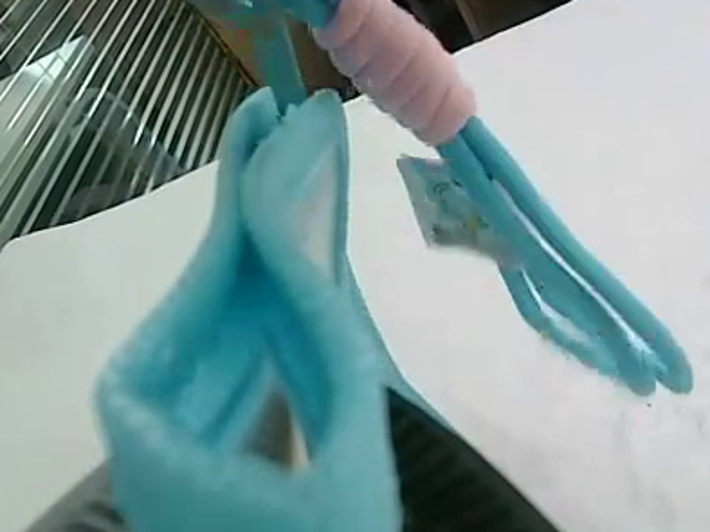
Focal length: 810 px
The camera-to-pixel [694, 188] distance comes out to 28 cm.
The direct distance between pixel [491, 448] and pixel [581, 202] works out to 10 cm.
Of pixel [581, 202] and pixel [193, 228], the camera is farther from pixel [193, 228].
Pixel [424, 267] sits 32 cm from the camera.
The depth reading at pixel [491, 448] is 26 cm.
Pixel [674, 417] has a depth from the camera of 24 cm.
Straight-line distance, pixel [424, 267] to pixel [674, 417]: 11 cm.
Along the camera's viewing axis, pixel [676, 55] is 32 cm out.
